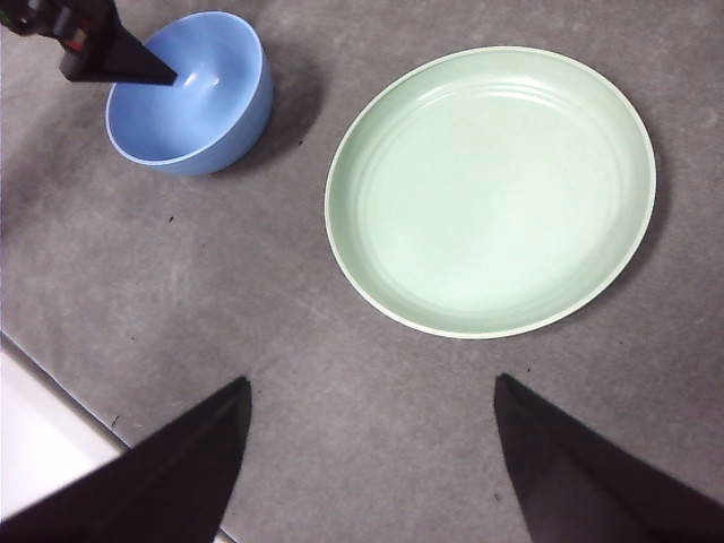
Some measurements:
Q1. Measure the gap from the fingertips to the plate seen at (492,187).
(A) 48.2cm (B) 24.6cm (C) 94.5cm (D) 12.5cm
A1. B

Q2. Does the TCP fall short of the bowl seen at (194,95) after 26cm along its heading?
(A) No (B) Yes
A2. B

Q3. which direction should the robot hand go, and how much, to face the bowl straight on
(A) 15.1cm right, 5.3cm down (B) 15.1cm right, 5.3cm up (C) 15.1cm left, 5.3cm down (D) 15.1cm left, 5.3cm up
A3. D

